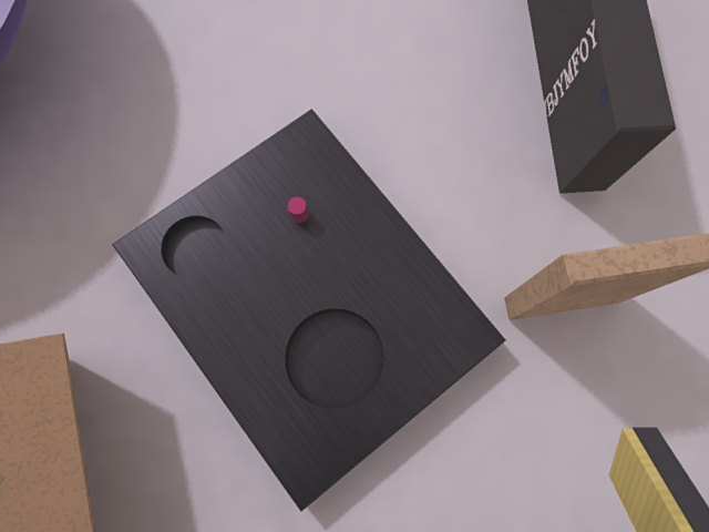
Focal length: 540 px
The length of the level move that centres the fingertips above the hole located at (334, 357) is 2.1 cm.
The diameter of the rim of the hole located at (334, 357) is 2.9 cm.
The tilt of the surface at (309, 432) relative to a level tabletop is 0 degrees.
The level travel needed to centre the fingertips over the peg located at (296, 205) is 6.6 cm.
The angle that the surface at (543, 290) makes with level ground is 90 degrees.
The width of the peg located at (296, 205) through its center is 0.5 cm.
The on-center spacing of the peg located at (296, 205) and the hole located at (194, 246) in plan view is 3.3 cm.
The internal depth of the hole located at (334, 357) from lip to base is 0.7 cm.
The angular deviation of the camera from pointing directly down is 14 degrees.
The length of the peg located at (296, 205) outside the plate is 0.8 cm.
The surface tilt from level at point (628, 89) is 0 degrees.
